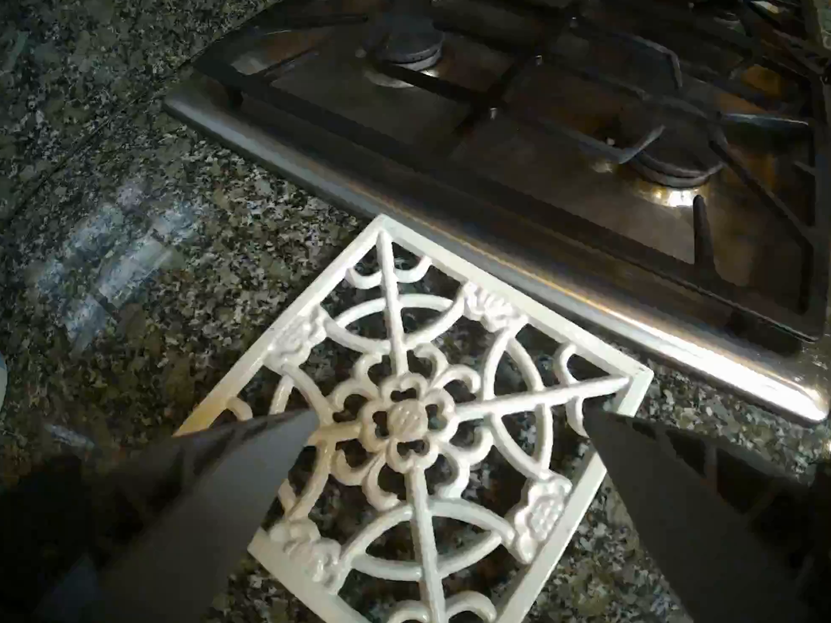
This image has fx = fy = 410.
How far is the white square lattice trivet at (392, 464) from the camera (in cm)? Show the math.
Physical size ≈ 17.0 cm
Opposite edges: (300, 599), (514, 289)
Size in pixels = sqrt((514 - 300)^2 + (599 - 289)^2) = 377 px
Distance from the camera = focal length * physical size / size in pixels = 410 * 17.0 / 377 = 18.5 cm
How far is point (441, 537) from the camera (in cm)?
17.0
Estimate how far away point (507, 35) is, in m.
0.32
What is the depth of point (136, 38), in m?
0.29
